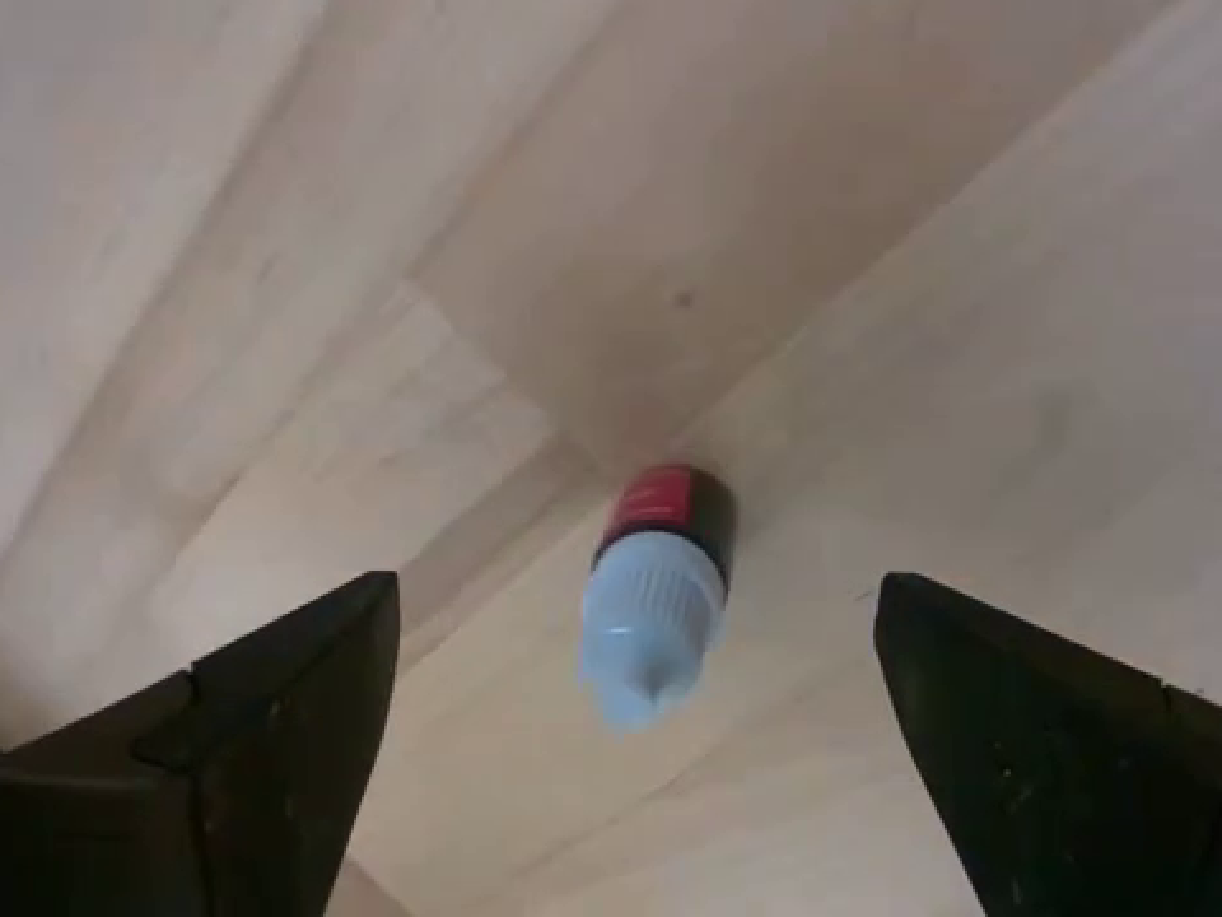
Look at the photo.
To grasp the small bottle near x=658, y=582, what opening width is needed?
About 1.7 cm.
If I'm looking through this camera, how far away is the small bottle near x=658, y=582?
It's 10.3 cm away.
